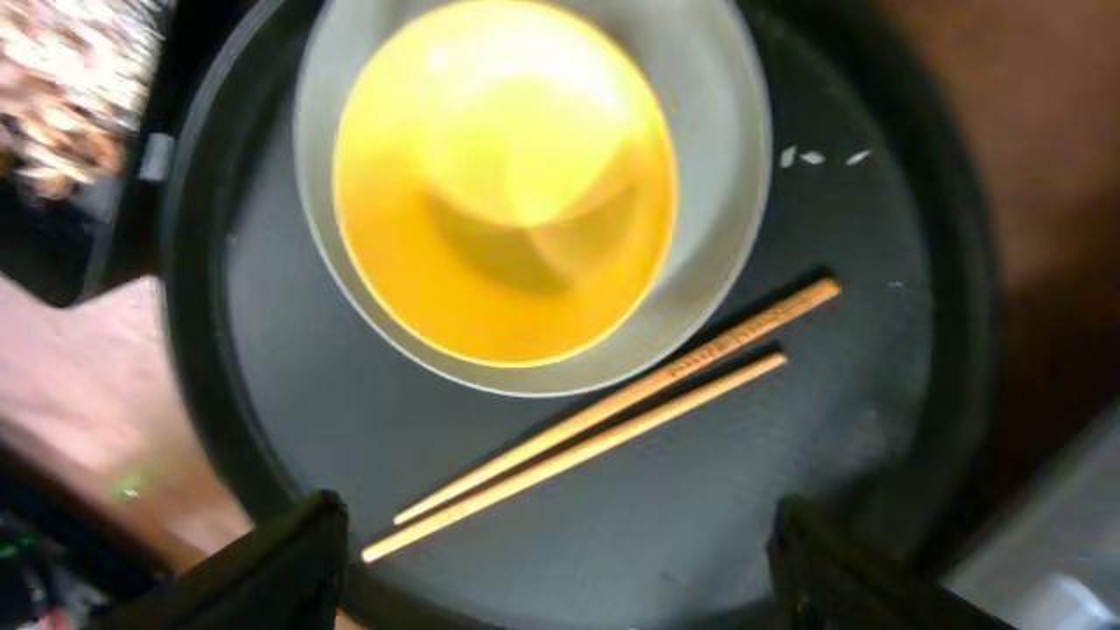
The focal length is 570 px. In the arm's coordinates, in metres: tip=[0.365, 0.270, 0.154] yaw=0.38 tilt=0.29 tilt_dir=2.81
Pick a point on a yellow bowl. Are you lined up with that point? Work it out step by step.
Yellow bowl: at (508, 184)
Where the gripper would land: (635, 315)
Error right in the picture ~ -0.055 m
Error up in the picture ~ 0.052 m
Picture right, in the arm's axes = (cos(yaw), sin(yaw)) = (cos(0.38), sin(0.38)) = (0.929, 0.371)
Picture up, in the arm's axes = (-sin(yaw), cos(yaw)) = (-0.371, 0.929)
Move = error right * picture right + error up * picture up = -0.055 * (0.929, 0.371) + 0.052 * (-0.371, 0.929) = (-0.070, 0.028) m
Goal = tip + move = (0.365, 0.270) + (-0.070, 0.028) = (0.295, 0.298) m
Distance to move = sqrt((-0.070)**2 + 0.028**2) = 0.075 m
Lined up (within 0.02 m)? 0.075 >= 0.02, so no
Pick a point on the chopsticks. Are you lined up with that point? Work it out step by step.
Chopsticks: at (599, 445)
Where the gripper would land: (635, 315)
Error right in the picture ~ -0.014 m
Error up in the picture ~ -0.063 m
Picture right, in the arm's axes = (cos(yaw), sin(yaw)) = (cos(0.38), sin(0.38)) = (0.929, 0.371)
Picture up, in the arm's axes = (-sin(yaw), cos(yaw)) = (-0.371, 0.929)
Move = error right * picture right + error up * picture up = -0.014 * (0.929, 0.371) + (-0.063) * (-0.371, 0.929) = (0.010, -0.064) m
Goal = tip + move = (0.365, 0.270) + (0.010, -0.064) = (0.375, 0.206) m
Distance to move = sqrt(0.010**2 + (-0.064)**2) = 0.065 m
Lined up (within 0.02 m)? 0.065 >= 0.02, so no
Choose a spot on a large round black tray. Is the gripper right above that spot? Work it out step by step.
Large round black tray: at (840, 473)
Where the gripper would land: (635, 315)
Error right in the picture ~ 0.088 m
Error up in the picture ~ -0.065 m
Picture right, in the arm's axes = (cos(yaw), sin(yaw)) = (cos(0.38), sin(0.38)) = (0.929, 0.371)
Picture up, in the arm's axes = (-sin(yaw), cos(yaw)) = (-0.371, 0.929)
Move = error right * picture right + error up * picture up = 0.088 * (0.929, 0.371) + (-0.065) * (-0.371, 0.929) = (0.106, -0.028) m
Goal = tip + move = (0.365, 0.270) + (0.106, -0.028) = (0.471, 0.242) m
Distance to move = sqrt(0.106**2 + (-0.028)**2) = 0.110 m
Lined up (within 0.02 m)? 0.110 >= 0.02, so no
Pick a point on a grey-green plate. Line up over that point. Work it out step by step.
Grey-green plate: at (727, 105)
Where the gripper would land: (635, 315)
Error right in the picture ~ 0.030 m
Error up in the picture ~ 0.080 m
Picture right, in the arm's axes = (cos(yaw), sin(yaw)) = (cos(0.38), sin(0.38)) = (0.929, 0.371)
Picture up, in the arm's axes = (-sin(yaw), cos(yaw)) = (-0.371, 0.929)
Move = error right * picture right + error up * picture up = 0.030 * (0.929, 0.371) + 0.080 * (-0.371, 0.929) = (-0.002, 0.085) m
Goal = tip + move = (0.365, 0.270) + (-0.002, 0.085) = (0.363, 0.355) m
Distance to move = sqrt((-0.002)**2 + 0.085**2) = 0.085 m
Lined up before moving (within 0.02 m)? 0.085 >= 0.02, so no
